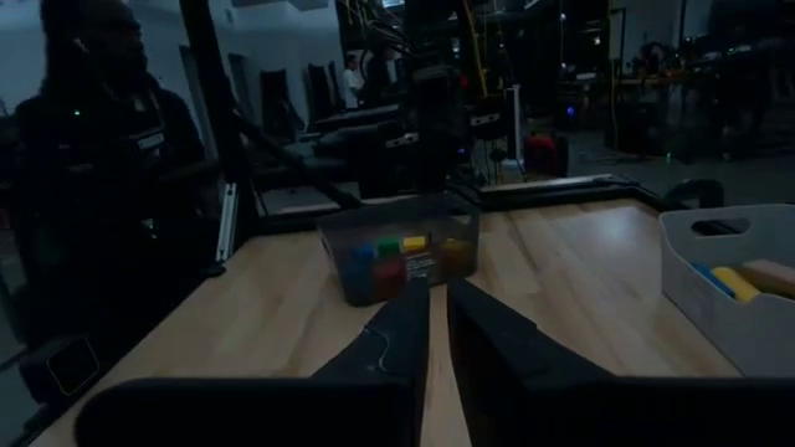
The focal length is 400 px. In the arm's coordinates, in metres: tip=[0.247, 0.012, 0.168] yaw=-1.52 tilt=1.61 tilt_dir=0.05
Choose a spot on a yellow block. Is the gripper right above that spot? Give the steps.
Yellow block: at (722, 273)
Spot straight below the gripper: below the picture
Error right in the picture ≈ 0.283 m
Error up in the picture ≈ 0.255 m
Picture right, in the arm's axes = (cos(yaw), sin(yaw)) = (cos(-1.52), sin(-1.52)) = (0.051, -0.999)
Picture up, in the arm's axes = (-sin(yaw), cos(yaw)) = (0.999, 0.051)
Move = error right × picture right + error up × picture up = 0.283 × (0.051, -0.999) + 0.255 × (0.999, 0.051) = (0.269, -0.270) m
New position = tip + move = (0.247, 0.012) + (0.269, -0.270) = (0.516, -0.258) m
Length of the move = √(0.269² + (-0.270)²) = 0.381 m
Lined up (within 0.02 m)? 0.381 ≥ 0.02, so no
